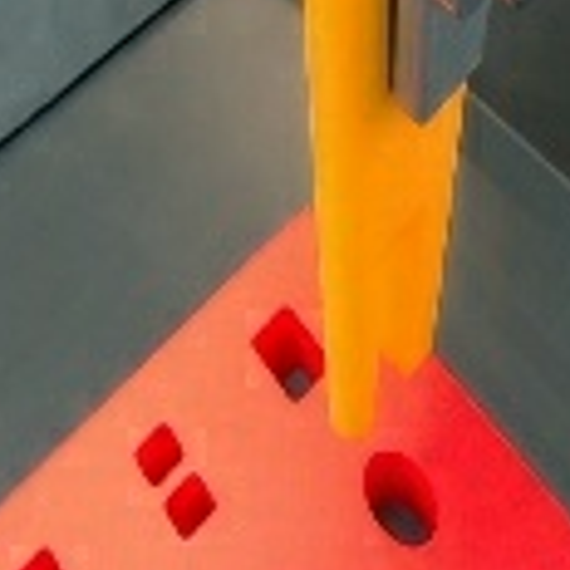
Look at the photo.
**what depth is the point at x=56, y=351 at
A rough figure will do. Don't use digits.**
Four hundred fifty millimetres.

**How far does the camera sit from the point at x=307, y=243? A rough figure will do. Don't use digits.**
Three hundred ninety-nine millimetres.

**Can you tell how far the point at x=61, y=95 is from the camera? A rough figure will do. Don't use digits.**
Five hundred twenty-eight millimetres.

